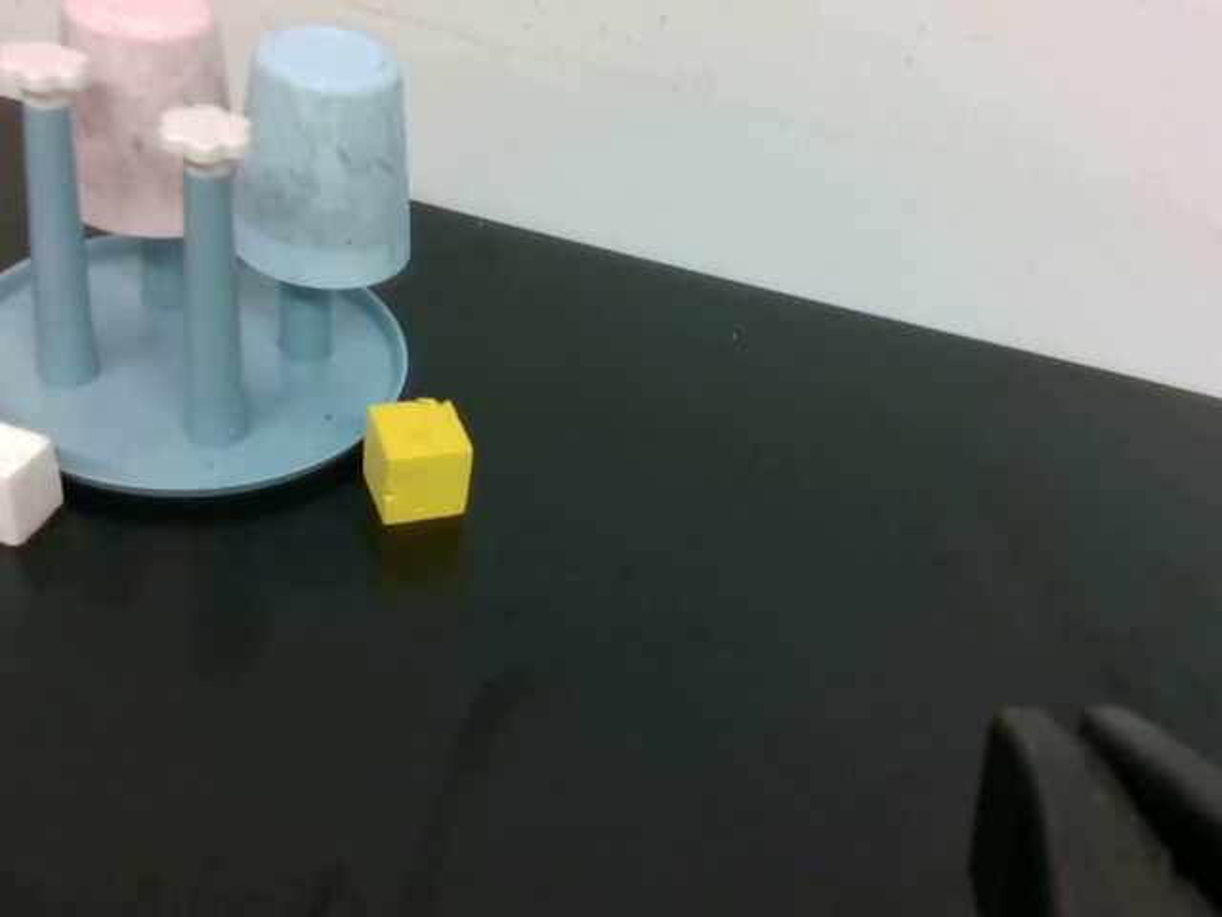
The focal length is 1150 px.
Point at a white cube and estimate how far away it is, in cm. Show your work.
Position in the image: (31, 488)
Edges: (31, 432), (31, 535)
Span in the image = 535 - 432 = 103 px
Actual span ≈ 3.1 cm
Distance = focal length * actual span / span in the image = 1150 * 3.1 / 103 = 34.6 cm
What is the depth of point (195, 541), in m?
0.357
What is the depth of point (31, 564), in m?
0.338
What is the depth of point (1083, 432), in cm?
49.7
